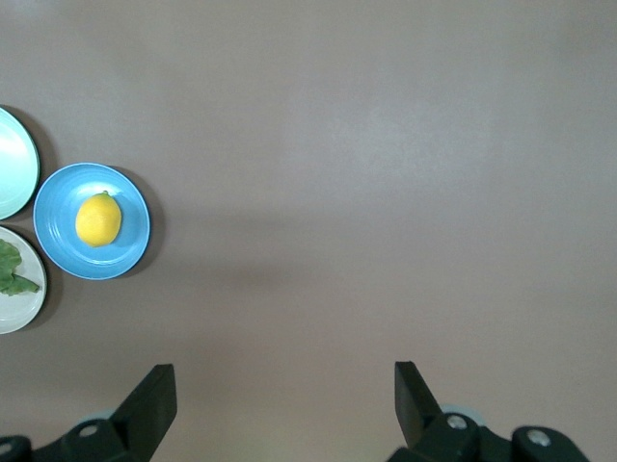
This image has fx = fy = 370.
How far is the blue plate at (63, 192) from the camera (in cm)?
61.3
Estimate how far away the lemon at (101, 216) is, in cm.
57.7
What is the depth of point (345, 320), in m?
0.659
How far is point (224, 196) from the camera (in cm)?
63.5
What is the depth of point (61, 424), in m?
0.715
